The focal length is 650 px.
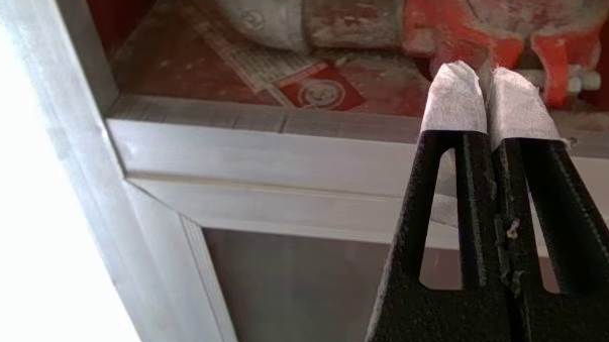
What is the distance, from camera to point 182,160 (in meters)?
0.36

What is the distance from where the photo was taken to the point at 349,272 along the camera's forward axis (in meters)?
0.40

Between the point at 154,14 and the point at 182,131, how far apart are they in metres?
0.14

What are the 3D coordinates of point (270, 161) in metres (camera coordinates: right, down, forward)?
(-0.017, -0.005, 0.345)

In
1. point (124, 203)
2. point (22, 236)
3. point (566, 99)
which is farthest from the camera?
point (22, 236)

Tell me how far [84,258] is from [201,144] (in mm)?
576

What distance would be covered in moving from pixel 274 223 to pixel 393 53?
120 millimetres

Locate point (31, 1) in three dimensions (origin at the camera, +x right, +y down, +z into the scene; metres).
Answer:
(-0.116, -0.074, 0.301)

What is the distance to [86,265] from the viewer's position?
0.88m

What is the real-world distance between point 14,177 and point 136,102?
47.7 centimetres

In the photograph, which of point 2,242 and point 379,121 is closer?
point 379,121

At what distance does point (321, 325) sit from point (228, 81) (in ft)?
0.58

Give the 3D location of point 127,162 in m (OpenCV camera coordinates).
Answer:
(-0.092, -0.005, 0.372)

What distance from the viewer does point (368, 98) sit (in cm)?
36.0

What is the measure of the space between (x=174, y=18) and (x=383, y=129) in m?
0.19

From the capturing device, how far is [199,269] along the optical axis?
43.1 centimetres

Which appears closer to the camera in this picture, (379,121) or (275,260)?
(379,121)

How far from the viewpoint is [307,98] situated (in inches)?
14.36

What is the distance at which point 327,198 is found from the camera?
0.35m

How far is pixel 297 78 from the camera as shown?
1.243 feet

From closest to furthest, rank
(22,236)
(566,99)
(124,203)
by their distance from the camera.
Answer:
(566,99) < (124,203) < (22,236)

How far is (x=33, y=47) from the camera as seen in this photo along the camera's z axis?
0.32 metres
